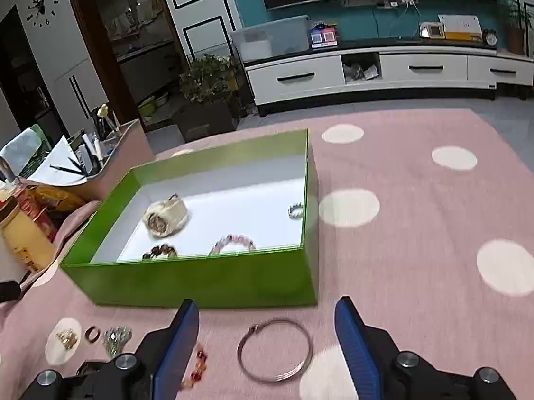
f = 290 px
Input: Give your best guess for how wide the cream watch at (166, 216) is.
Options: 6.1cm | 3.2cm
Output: 6.1cm
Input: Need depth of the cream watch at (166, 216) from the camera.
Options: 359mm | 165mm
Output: 359mm
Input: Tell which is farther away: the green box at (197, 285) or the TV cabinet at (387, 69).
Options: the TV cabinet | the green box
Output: the TV cabinet
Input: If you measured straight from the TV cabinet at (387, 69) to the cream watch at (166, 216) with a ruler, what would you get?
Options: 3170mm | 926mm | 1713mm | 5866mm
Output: 1713mm
